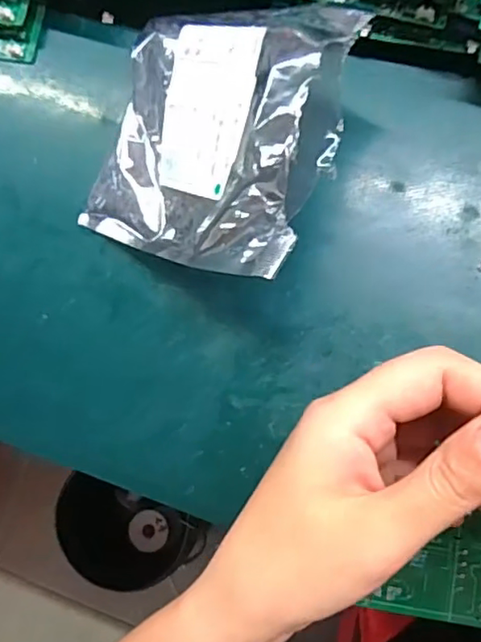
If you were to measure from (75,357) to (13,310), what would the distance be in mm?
43

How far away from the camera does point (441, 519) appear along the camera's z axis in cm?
15.8

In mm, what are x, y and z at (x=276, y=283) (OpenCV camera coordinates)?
(19, -16, 284)

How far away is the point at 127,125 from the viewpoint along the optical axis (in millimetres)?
307

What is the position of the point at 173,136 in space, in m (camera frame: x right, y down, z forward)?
(-0.030, -0.084, 0.288)

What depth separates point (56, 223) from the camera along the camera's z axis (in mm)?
322

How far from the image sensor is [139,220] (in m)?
0.298

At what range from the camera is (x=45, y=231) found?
12.68 inches

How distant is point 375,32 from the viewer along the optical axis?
290mm

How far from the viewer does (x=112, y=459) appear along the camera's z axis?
0.285 m

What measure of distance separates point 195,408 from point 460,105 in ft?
0.637

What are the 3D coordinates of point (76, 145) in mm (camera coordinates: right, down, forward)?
(-85, -90, 330)

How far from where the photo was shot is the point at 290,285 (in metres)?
0.282

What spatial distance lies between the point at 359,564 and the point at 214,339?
14.6 cm

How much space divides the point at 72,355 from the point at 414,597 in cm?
19.8

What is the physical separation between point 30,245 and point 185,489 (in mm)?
151

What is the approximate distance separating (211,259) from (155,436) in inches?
3.59

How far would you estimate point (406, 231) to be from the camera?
27.6cm
